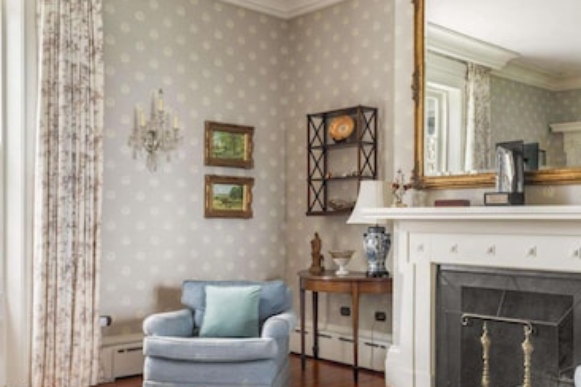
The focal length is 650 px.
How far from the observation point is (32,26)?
4.72 meters

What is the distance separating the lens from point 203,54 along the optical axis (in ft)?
18.4

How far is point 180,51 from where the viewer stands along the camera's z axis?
548cm

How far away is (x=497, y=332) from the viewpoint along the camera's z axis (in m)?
3.99

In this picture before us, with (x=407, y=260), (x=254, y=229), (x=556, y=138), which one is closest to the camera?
(x=556, y=138)

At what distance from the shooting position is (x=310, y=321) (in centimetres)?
578

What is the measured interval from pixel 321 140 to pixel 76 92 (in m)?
2.00

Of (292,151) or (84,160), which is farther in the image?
(292,151)

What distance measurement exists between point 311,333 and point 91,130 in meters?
2.50

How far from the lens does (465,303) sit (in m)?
4.15

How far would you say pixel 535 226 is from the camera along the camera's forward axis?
3.76 metres

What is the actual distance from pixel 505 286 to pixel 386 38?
231cm

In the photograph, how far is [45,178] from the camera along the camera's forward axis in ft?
15.1

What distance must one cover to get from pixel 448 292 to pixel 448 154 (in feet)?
3.07

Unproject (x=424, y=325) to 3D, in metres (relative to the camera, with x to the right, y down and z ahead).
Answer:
(0.92, 0.91, 4.32)

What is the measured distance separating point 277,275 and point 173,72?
2.00 metres

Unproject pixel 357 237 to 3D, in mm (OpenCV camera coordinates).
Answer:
(569, 367, 5391)

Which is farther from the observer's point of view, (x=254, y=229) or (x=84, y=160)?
(x=254, y=229)

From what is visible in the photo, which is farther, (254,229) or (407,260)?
(254,229)

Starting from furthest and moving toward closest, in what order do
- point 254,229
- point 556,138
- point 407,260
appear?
point 254,229, point 407,260, point 556,138

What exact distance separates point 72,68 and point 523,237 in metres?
3.27

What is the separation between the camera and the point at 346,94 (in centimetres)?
557

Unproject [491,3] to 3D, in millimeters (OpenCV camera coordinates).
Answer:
(1293, -1218, 4139)
